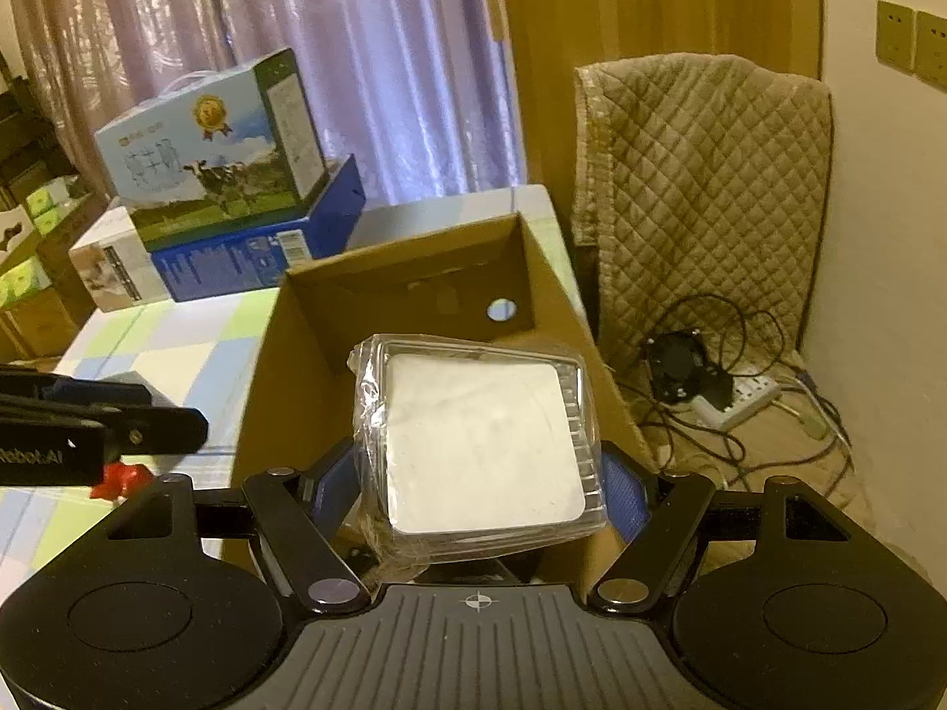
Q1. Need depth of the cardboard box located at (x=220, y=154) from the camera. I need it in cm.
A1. 51.0 cm

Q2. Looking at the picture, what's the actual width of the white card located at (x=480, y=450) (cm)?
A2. 4.8 cm

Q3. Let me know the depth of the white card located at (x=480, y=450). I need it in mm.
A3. 121 mm

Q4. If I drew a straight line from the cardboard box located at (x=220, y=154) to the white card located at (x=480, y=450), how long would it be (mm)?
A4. 551 mm

